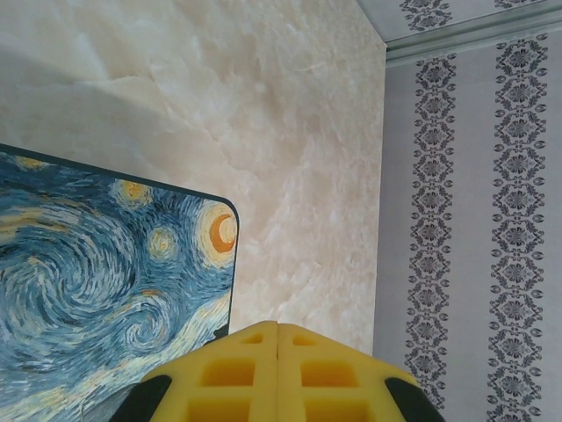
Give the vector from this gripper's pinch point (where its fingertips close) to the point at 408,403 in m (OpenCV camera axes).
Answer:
(0.021, -0.003, -0.038)

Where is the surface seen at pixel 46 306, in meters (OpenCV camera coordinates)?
(-0.074, 0.030, 0.110)

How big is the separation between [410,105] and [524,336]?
0.444m

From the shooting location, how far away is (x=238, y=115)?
0.976ft

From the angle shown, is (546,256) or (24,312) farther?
(546,256)

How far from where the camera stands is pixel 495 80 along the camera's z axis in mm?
595

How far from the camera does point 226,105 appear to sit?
285 mm

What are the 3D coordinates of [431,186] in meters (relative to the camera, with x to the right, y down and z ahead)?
(0.290, -0.050, 0.638)

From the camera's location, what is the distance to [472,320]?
1.909 feet

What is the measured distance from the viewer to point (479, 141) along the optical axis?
601 mm

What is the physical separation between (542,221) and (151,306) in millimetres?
620

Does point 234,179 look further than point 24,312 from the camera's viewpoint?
Yes

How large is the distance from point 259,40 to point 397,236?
471mm

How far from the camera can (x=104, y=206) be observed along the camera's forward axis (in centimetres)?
12.4

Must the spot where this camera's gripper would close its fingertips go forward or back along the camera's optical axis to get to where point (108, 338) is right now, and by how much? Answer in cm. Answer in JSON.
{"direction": "forward", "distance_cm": 3.3}

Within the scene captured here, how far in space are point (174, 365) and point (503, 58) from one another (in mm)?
731

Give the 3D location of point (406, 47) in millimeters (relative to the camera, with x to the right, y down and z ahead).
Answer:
(253, -322, 662)

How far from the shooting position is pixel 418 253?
64.0cm

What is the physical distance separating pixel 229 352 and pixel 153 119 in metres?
0.194

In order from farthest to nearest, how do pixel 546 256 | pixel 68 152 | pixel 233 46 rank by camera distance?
pixel 546 256 → pixel 233 46 → pixel 68 152

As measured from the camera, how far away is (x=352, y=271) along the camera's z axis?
20.21 inches

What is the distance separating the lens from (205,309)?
16.7 centimetres

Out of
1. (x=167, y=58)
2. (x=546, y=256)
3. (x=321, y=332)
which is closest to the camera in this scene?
(x=167, y=58)

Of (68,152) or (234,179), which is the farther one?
(234,179)

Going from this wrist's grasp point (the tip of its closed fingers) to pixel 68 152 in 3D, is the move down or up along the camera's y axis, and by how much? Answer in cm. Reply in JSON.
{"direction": "up", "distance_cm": 6.7}

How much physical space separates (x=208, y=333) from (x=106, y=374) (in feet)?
0.171

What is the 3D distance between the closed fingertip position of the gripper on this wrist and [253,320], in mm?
236
